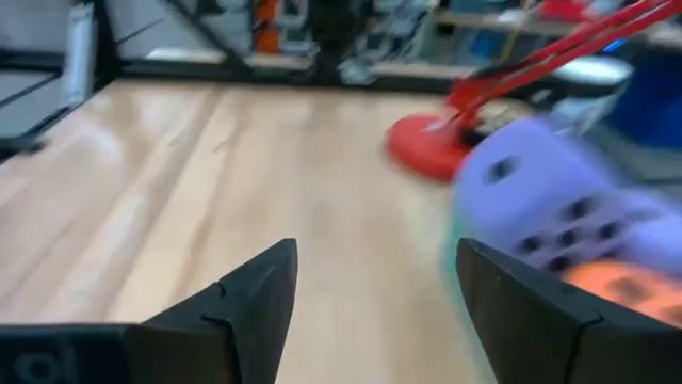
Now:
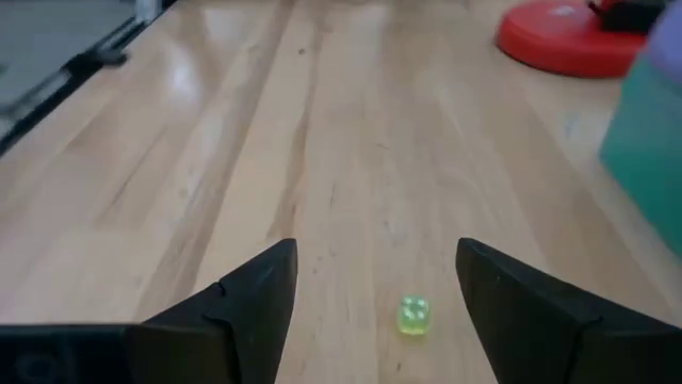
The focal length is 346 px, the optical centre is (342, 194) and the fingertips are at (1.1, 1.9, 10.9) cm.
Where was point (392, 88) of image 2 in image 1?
[292, 187]
